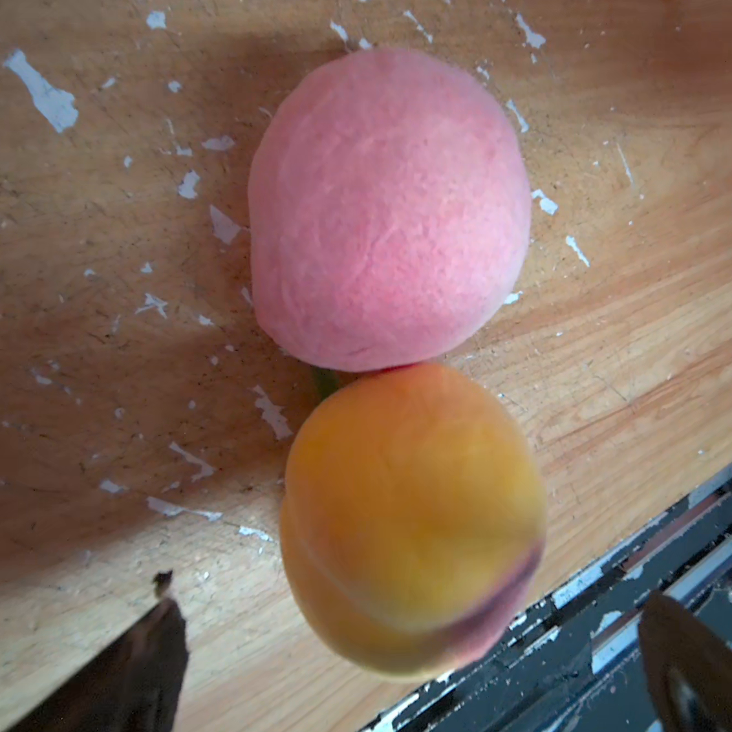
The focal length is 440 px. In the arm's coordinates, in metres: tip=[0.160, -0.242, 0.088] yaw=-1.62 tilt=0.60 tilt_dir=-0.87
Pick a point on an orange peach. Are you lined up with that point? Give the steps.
Orange peach: at (414, 502)
Going straight down, the gripper lands at: (392, 615)
Error right in the image ≈ 0.005 m
Error up in the image ≈ 0.023 m
Image right, in the arm's axes = (cos(yaw), sin(yaw)) = (cos(-1.62), sin(-1.62)) = (-0.049, -0.999)
Image up, in the arm's axes = (-sin(yaw), cos(yaw)) = (0.999, -0.049)
Move = error right * image right + error up * image up = 0.005 * (-0.049, -0.999) + 0.023 * (0.999, -0.049) = (0.023, -0.006) m
Goal = tip + move = (0.160, -0.242) + (0.023, -0.006) = (0.183, -0.248) m
Distance to move = sqrt(0.023^2 + (-0.006)^2) = 0.024 m
Lined up (within 0.02 m)? 0.024 >= 0.02, so no
